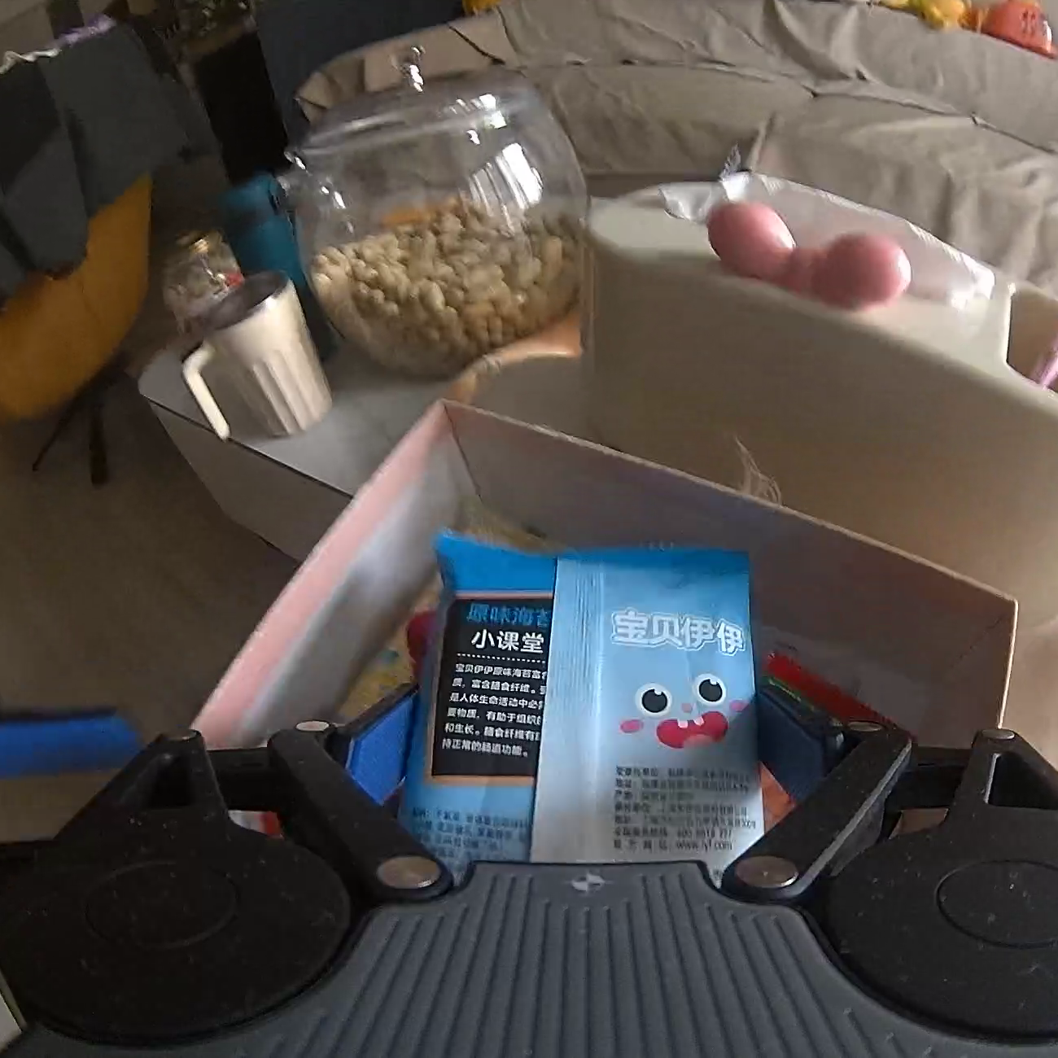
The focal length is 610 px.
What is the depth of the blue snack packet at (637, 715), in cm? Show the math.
Real span ≈ 7.2 cm
Endpoints: (421, 702), (755, 723)
Apparent span = √((755 − 421)² + (723 − 702)²) = 335 px
Distance from the camera = focal length × real span / apparent span = 610 × 7.2 / 335 = 13.1 cm
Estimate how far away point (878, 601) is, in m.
0.162
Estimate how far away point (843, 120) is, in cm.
96.0
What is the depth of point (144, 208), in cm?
101.7
